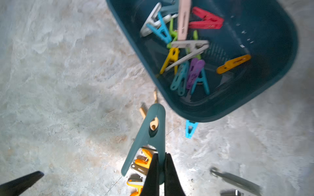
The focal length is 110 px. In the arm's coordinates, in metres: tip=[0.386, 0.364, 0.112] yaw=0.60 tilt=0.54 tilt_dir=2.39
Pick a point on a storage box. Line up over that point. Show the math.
Storage box: pixel (212, 116)
Spot straight below the gripper: (166, 130)
Error right in the image ≈ 0.058 m
Error up in the image ≈ 0.031 m
Image right, in the arm's axes = (cos(yaw), sin(yaw)) = (cos(0.60), sin(0.60)) = (0.825, 0.565)
Image up, in the arm's axes = (-sin(yaw), cos(yaw)) = (-0.565, 0.825)
Move = error right × image right + error up × image up = 0.058 × (0.825, 0.565) + 0.031 × (-0.565, 0.825) = (0.030, 0.058) m
Goal = tip + move = (0.386, 0.364) + (0.030, 0.058) = (0.416, 0.422) m
Distance to move = √(0.030² + 0.058²) = 0.065 m
Lined up before the move (within 0.02 m)? 0.065 ≥ 0.02, so no
